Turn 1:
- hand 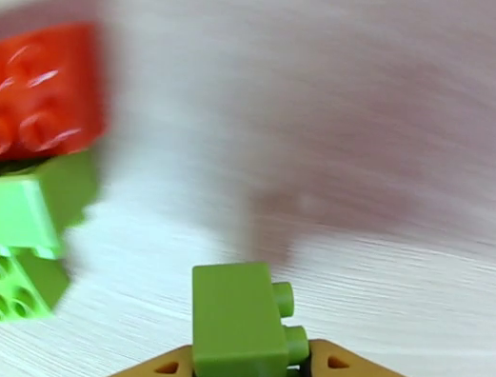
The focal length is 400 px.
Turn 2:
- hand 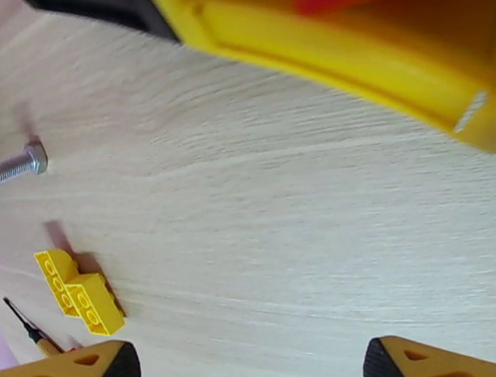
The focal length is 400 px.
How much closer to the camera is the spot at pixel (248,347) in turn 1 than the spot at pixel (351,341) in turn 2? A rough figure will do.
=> 12 centimetres
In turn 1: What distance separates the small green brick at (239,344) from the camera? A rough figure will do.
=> roughly 8 centimetres
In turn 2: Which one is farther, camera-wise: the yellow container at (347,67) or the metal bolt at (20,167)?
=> the metal bolt
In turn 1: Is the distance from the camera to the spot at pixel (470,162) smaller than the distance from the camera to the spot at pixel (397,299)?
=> yes
